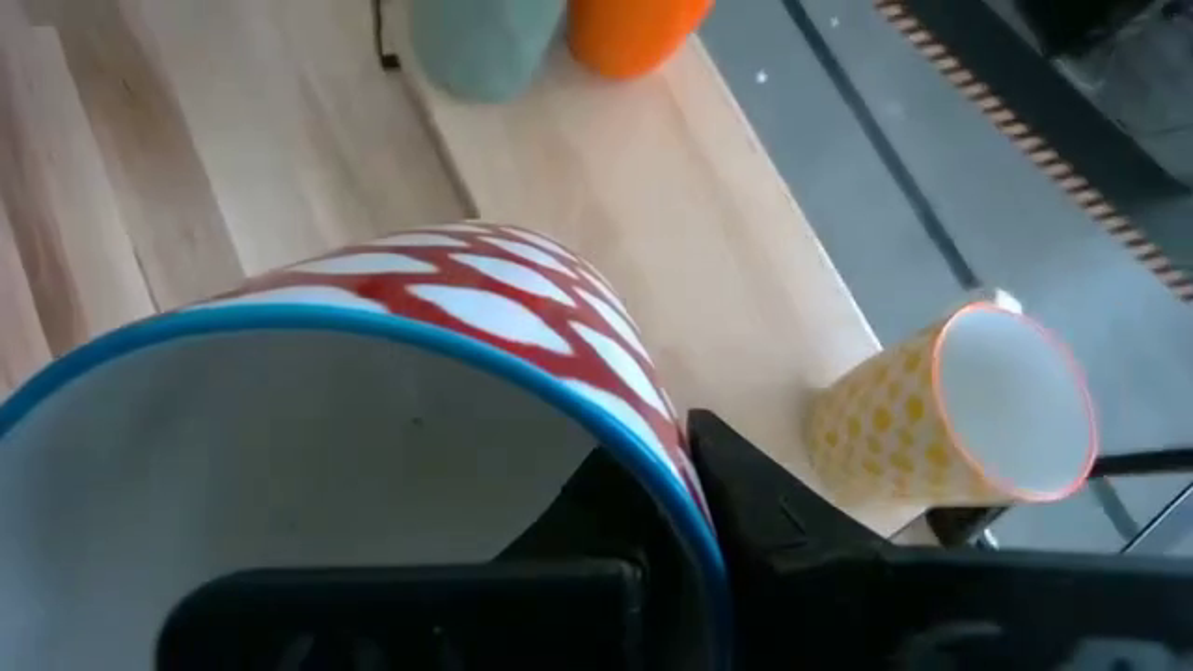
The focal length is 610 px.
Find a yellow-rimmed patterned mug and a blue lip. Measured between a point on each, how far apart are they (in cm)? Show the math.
Yellow-rimmed patterned mug: at (951, 450), depth: about 24.0 cm
Blue lip: at (237, 317), depth: about 6.0 cm
Difference across the image: about 18.2 cm
Depth difference = 24.0 - 6.0 = 18.0 cm
Total distance = sqrt(difference across the image^2 + depth difference^2) = sqrt(18.2^2 + 18.0^2) = 25.6 cm
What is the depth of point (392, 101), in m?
0.382
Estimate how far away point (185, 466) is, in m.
0.106
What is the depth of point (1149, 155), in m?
2.148
